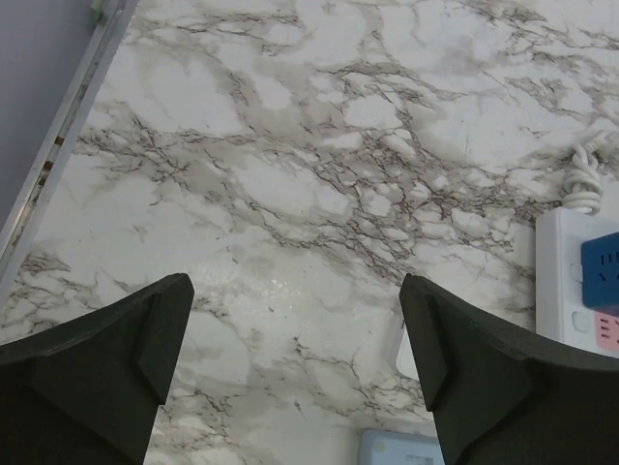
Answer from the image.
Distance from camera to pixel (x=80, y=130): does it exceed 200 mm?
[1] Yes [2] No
1
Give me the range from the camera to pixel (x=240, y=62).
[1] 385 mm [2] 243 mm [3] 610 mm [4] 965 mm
1
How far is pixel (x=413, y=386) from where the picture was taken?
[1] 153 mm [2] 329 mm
2
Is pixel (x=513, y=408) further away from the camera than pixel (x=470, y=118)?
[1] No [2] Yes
1
